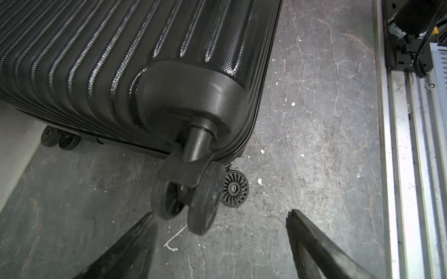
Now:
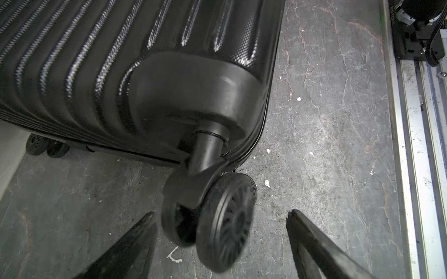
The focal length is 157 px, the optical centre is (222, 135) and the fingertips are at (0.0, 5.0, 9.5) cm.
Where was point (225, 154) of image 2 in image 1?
[217, 148]
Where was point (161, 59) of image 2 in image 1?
[164, 67]
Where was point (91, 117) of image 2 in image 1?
[107, 111]
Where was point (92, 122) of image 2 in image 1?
[106, 116]
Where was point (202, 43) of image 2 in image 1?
[196, 55]
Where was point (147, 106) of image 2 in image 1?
[151, 103]
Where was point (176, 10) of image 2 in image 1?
[177, 27]
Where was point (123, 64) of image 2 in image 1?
[133, 69]
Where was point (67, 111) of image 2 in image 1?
[88, 105]
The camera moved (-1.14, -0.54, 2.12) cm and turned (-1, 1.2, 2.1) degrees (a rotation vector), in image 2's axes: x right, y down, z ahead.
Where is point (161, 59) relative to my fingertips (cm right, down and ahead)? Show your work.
Same point in image 1: (164, 67)
Lens distortion: small
With the camera's turn undone = (164, 67) rotated by (1, -1.2, -2.1) degrees = (157, 65)
Parallax in y = 65 − 59 = 6 px, too small to triangulate
Estimated depth ≈ 9.2 cm
Right of the camera ≈ -3.6 cm
Down from the camera ≈ -4.2 cm
From the fingertips = (right, down, depth) − fingertips = (-3.6, -4.2, 9.2) − (0.0, 5.0, 9.5) = (-3.6, -9.2, -0.3) cm
Is that point where the fingertips would close? no
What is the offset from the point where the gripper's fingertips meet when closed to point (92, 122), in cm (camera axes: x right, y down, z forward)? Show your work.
Same point in image 1: (106, 116)
Lens distortion: small
With the camera's turn undone = (106, 116) rotated by (1, -1.2, -2.1) degrees = (100, 117)
Parallax in x = 100 − 92 = 8 px, too small to triangulate
Estimated depth ≈ 11.1 cm
Right of the camera ≈ -9.3 cm
Down from the camera ≈ -0.8 cm
From the fingertips = (right, down, depth) − fingertips = (-9.3, -0.8, 11.1) − (0.0, 5.0, 9.5) = (-9.3, -5.8, 1.6) cm
Is that point where the fingertips would close? no
